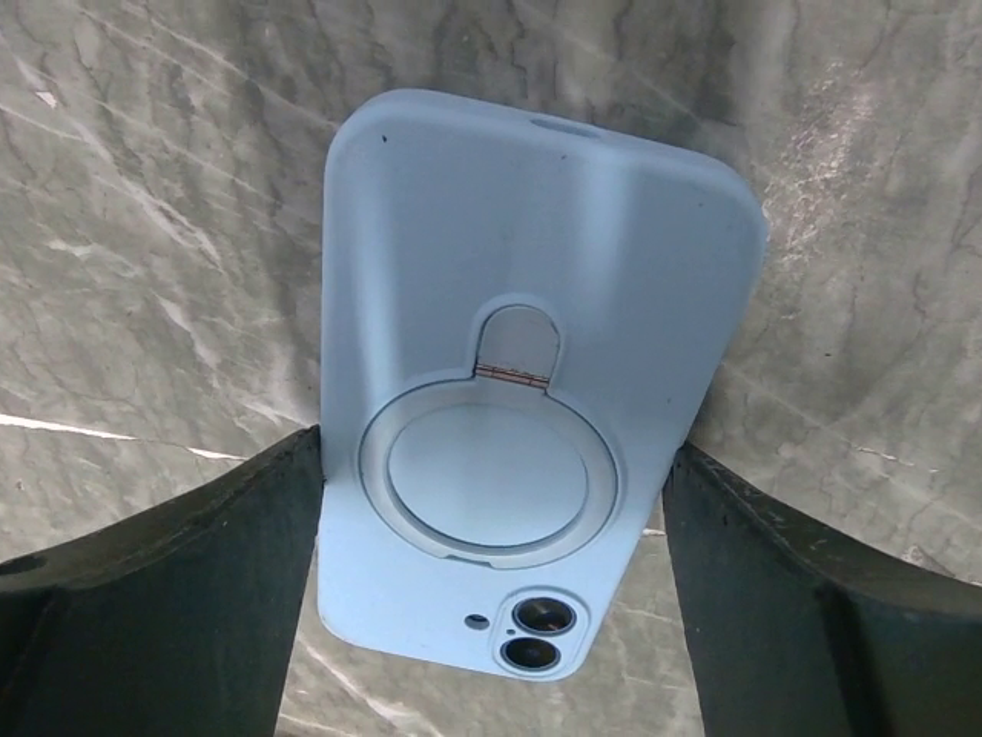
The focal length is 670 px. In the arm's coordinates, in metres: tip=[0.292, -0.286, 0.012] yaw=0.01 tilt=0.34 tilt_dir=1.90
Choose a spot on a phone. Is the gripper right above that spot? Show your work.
Phone: at (543, 241)
Going straight down, the gripper lands at: (499, 450)
Offset right in the image ≈ 0.010 m
Offset up in the image ≈ 0.054 m
Image right, in the arm's axes = (cos(yaw), sin(yaw)) = (cos(0.01), sin(0.01)) = (1.000, 0.010)
Image up, in the arm's axes = (-sin(yaw), cos(yaw)) = (-0.010, 1.000)
Move = offset right × image right + offset up × image up = 0.010 × (1.000, 0.010) + 0.054 × (-0.010, 1.000) = (0.009, 0.054) m
Goal = tip + move = (0.292, -0.286) + (0.009, 0.054) = (0.301, -0.232) m
Distance to move = √(0.009² + 0.054²) = 0.055 m
Lined up (within 0.02 m)? 0.055 ≥ 0.02, so no
